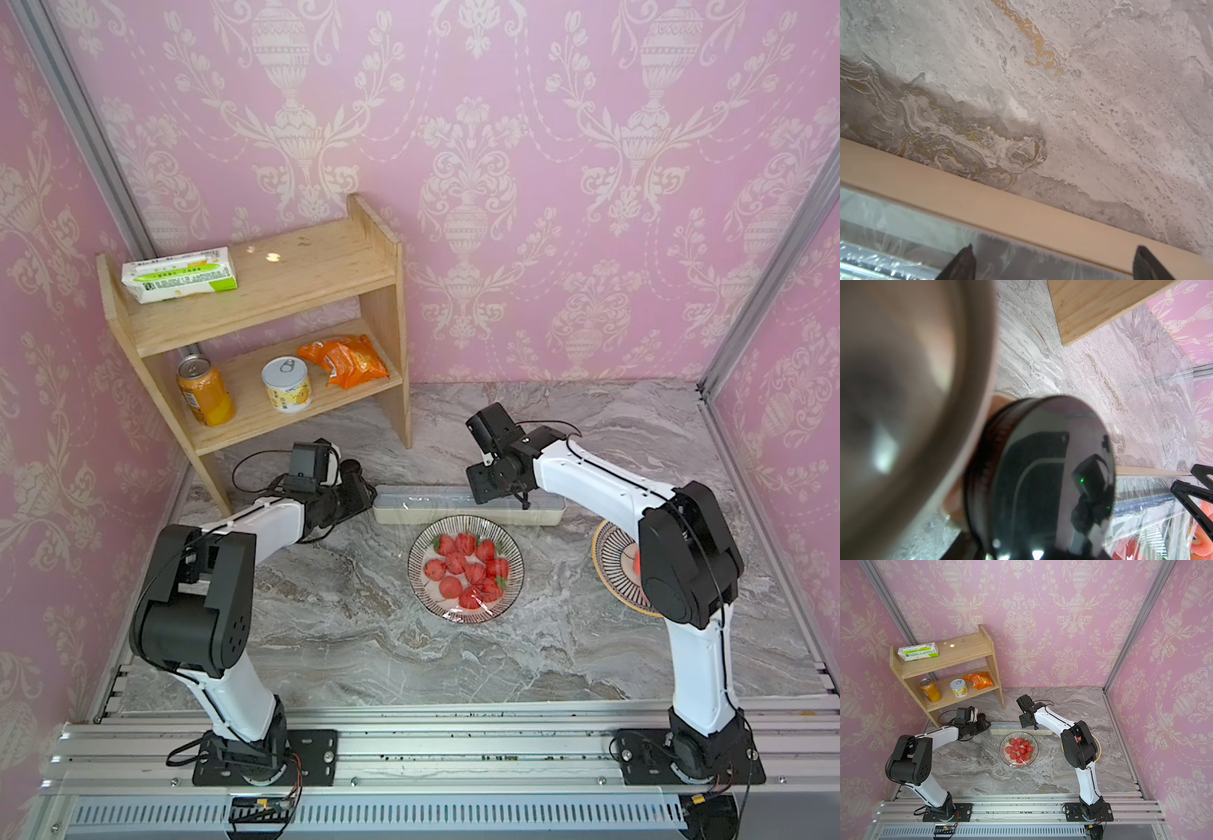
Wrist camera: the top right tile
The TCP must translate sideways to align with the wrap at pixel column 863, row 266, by 78 mm left.
